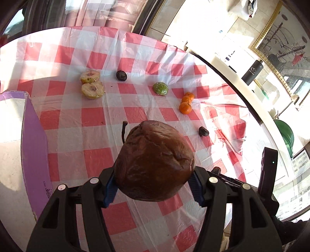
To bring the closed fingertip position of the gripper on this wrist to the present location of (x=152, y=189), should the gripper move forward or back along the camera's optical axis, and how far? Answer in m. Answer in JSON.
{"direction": "back", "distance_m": 0.061}

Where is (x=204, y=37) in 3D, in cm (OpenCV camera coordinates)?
(32.9, -58.5, 56.2)

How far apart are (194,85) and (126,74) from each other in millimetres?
284

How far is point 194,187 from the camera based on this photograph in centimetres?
8.3

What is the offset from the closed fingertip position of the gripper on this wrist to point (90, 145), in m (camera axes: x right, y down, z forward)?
(-0.128, 0.001, 0.082)

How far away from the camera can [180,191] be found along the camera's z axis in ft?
0.772

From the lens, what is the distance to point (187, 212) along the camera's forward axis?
0.686ft

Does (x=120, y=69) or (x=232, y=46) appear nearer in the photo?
(x=120, y=69)

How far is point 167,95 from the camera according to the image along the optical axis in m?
0.440

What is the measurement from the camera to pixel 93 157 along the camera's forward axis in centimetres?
20.2

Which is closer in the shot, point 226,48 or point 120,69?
point 120,69

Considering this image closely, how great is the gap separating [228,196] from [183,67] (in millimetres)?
505

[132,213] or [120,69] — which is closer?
[132,213]

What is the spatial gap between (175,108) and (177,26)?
0.420 meters

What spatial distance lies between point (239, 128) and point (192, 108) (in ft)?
0.705

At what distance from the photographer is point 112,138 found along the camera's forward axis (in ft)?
0.802

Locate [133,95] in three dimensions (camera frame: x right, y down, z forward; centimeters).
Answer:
(-6.6, -10.1, 35.6)

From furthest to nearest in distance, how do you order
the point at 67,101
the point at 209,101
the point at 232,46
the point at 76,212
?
the point at 232,46 > the point at 209,101 > the point at 67,101 > the point at 76,212

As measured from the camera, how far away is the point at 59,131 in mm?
194

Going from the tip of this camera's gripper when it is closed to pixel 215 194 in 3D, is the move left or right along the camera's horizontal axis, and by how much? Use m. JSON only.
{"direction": "right", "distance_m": 0.039}

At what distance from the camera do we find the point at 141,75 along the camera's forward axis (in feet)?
1.384

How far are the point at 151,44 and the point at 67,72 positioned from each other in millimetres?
286

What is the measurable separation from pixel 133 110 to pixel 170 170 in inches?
10.52

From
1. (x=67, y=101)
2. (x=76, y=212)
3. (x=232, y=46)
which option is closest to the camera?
(x=76, y=212)

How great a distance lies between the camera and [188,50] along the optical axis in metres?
0.600

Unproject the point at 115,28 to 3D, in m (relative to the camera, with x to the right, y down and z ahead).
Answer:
(-0.113, -0.288, 0.247)

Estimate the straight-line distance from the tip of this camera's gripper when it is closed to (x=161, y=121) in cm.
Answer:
21.8
